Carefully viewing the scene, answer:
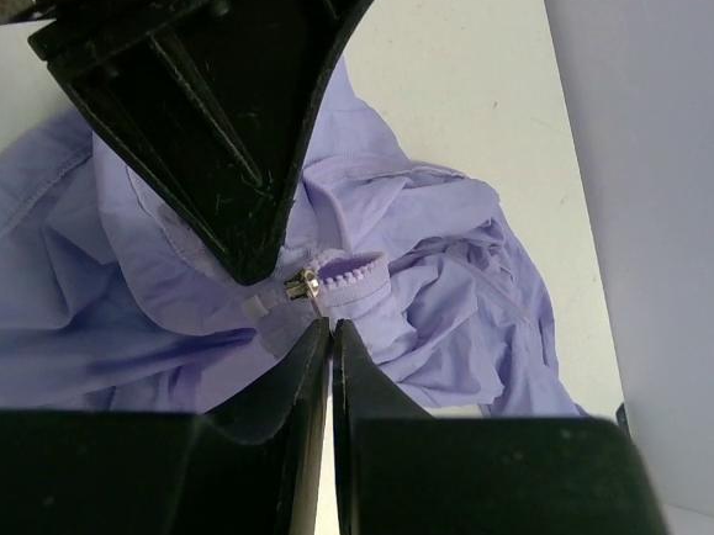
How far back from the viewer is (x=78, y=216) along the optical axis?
252 millimetres

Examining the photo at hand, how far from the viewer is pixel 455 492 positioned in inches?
1.22

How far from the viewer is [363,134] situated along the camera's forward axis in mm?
346

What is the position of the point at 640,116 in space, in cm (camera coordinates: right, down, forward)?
(35.2, -18.8, 60.0)

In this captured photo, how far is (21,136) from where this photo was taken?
255 millimetres

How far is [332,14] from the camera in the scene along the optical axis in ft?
0.368

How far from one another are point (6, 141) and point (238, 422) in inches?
10.33

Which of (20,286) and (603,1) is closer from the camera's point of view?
(20,286)

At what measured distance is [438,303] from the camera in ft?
1.319

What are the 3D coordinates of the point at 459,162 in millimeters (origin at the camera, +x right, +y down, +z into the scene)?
(105, -108, 499)

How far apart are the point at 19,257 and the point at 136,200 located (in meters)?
0.072

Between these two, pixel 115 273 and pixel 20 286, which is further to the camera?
pixel 115 273

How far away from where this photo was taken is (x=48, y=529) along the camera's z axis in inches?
1.14

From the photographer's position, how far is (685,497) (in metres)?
0.724

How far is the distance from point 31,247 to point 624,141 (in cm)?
65.5

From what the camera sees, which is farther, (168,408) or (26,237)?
(168,408)

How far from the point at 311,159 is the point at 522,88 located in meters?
0.390

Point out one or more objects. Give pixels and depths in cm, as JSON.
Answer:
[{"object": "zipper teeth", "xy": [350, 275], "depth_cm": 16.2}, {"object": "slider", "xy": [301, 287], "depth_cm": 15.8}]
